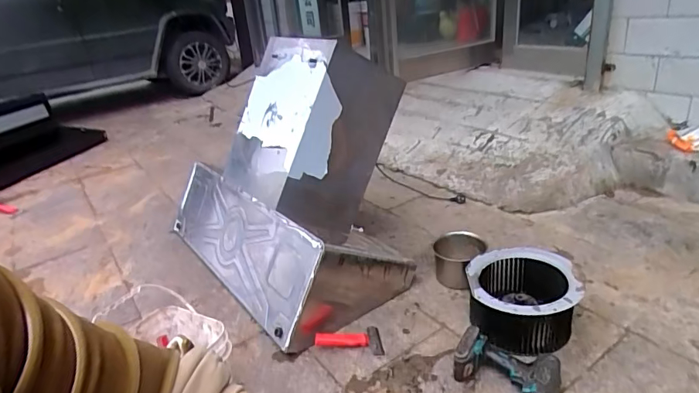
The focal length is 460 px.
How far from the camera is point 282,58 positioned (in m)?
1.546

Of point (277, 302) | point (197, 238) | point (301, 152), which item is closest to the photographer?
point (277, 302)

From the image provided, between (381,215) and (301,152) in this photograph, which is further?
(381,215)

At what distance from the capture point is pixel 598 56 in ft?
6.752

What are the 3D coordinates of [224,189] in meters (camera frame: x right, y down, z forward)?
(-0.416, -0.024, 1.532)

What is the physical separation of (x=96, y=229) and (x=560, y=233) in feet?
5.953

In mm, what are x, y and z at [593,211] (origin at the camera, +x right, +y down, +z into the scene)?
(875, 54, 1630)

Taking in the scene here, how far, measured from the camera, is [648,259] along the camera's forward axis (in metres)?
1.347

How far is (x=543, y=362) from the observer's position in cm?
94.6

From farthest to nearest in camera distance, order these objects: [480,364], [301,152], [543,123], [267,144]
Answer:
[543,123]
[267,144]
[301,152]
[480,364]

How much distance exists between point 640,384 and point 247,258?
997 mm

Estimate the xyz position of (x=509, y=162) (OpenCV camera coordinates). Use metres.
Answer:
(0.677, -0.145, 1.923)

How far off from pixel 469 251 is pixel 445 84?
1639mm

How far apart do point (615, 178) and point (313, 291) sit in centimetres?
124.1

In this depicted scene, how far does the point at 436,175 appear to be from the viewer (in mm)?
1996

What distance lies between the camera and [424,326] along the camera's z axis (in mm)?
1149

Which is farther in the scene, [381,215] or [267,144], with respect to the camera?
[381,215]

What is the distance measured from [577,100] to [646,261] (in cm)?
108.3

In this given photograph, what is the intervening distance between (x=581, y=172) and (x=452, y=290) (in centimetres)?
87.1

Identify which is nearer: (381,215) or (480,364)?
(480,364)

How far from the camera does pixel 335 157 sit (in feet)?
4.369

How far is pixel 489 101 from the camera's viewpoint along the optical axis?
2.404 metres

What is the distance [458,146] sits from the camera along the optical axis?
2.140 meters
